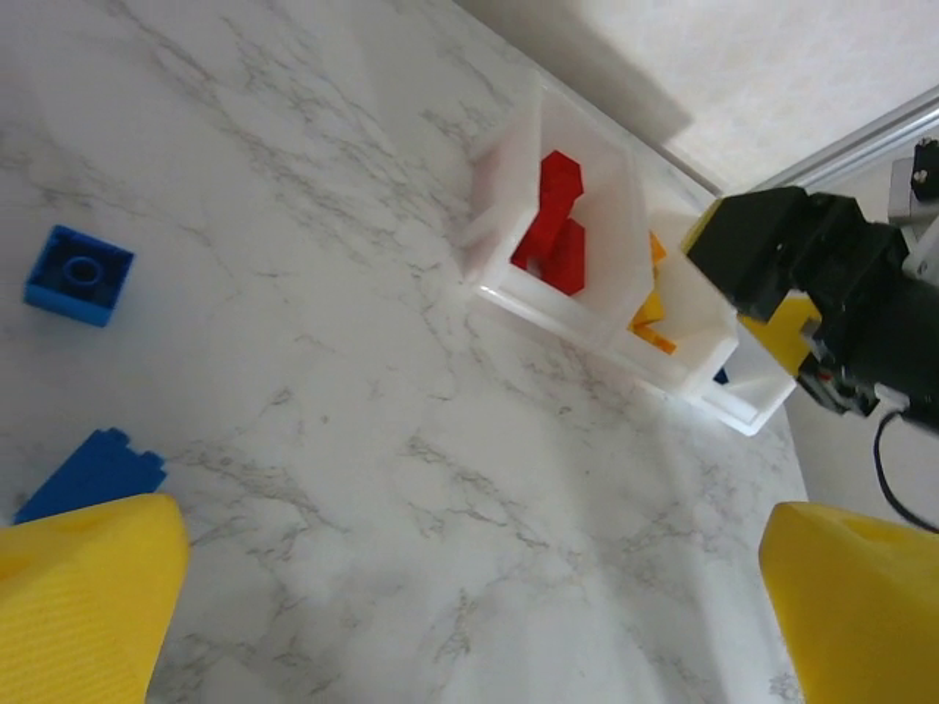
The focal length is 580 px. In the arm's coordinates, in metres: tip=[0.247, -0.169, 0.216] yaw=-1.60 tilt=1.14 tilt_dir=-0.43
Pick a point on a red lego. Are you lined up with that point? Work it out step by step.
Red lego: pixel (565, 267)
Going straight down, the gripper lands at: (153, 590)
Error right in the picture ≈ 0.233 m
Error up in the picture ≈ 0.250 m
Picture right, in the arm's axes = (cos(yaw), sin(yaw)) = (cos(-1.60), sin(-1.60)) = (-0.029, -1.000)
Picture up, in the arm's axes = (-sin(yaw), cos(yaw)) = (1.000, -0.029)
Move = error right × picture right + error up × picture up = 0.233 × (-0.029, -1.000) + 0.250 × (1.000, -0.029) = (0.243, -0.240) m
New position = tip + move = (0.247, -0.169) + (0.243, -0.240) = (0.490, -0.409) m
Length of the move = √(0.243² + (-0.240)²) = 0.342 m
Lined up (within 0.02 m)? 0.342 ≥ 0.02, so no
